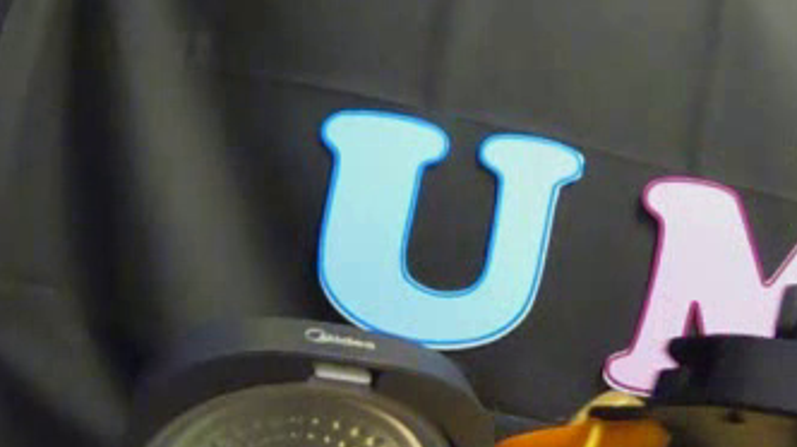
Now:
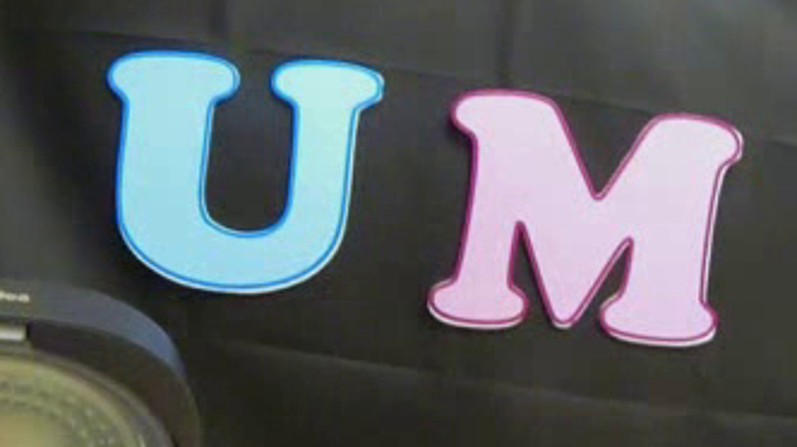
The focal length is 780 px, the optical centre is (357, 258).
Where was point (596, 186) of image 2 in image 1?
[765, 273]
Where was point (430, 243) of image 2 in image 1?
[613, 315]
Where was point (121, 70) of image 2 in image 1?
[334, 125]
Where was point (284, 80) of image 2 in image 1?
[491, 151]
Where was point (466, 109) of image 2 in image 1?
[656, 193]
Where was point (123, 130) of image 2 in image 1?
[332, 184]
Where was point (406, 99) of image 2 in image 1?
[603, 179]
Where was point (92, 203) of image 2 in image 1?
[294, 249]
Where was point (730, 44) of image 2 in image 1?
out of view
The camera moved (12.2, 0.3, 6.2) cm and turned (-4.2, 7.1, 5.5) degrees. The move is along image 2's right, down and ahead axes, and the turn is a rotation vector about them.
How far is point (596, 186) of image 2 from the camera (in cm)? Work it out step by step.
In image 1: (765, 273)
Lens distortion: too large to triangulate
Estimated depth ~ 88.4 cm
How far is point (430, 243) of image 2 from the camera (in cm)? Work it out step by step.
In image 1: (613, 315)
Lens distortion: too large to triangulate
Estimated depth ~ 90.7 cm
